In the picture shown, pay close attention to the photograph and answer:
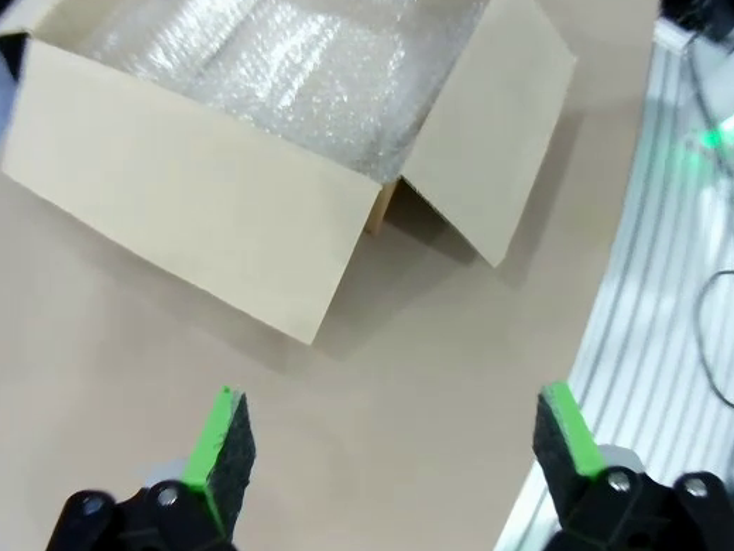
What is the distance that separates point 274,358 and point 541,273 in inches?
9.33

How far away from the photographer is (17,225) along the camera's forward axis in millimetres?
401

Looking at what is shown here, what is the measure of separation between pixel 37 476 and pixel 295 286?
285 millimetres

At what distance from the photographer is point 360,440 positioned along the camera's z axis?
385 mm

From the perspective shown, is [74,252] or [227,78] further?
[227,78]

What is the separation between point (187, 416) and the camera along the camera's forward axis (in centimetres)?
37.8

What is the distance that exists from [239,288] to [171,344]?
81 mm

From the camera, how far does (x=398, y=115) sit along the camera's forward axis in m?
0.439

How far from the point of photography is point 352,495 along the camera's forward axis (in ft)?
1.226

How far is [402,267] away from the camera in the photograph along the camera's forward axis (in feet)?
1.381

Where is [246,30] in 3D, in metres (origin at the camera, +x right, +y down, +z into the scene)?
(-0.120, -0.241, 0.456)

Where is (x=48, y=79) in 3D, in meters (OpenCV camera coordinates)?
(-0.268, -0.162, 0.349)

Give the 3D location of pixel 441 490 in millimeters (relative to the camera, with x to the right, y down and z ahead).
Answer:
(58, 171, 380)

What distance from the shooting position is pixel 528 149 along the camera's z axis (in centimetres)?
40.3

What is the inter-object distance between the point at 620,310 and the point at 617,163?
8.04 inches

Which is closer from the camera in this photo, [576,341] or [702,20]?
[576,341]

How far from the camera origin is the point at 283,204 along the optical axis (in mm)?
343

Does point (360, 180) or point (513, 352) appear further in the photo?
point (513, 352)

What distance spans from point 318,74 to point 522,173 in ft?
0.682

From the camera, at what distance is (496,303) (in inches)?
16.52

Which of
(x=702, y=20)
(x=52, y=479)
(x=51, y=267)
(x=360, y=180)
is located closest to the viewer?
(x=360, y=180)

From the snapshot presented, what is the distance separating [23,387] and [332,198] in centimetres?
31.6

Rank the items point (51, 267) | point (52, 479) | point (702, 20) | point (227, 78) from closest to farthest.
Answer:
point (52, 479) < point (51, 267) < point (227, 78) < point (702, 20)
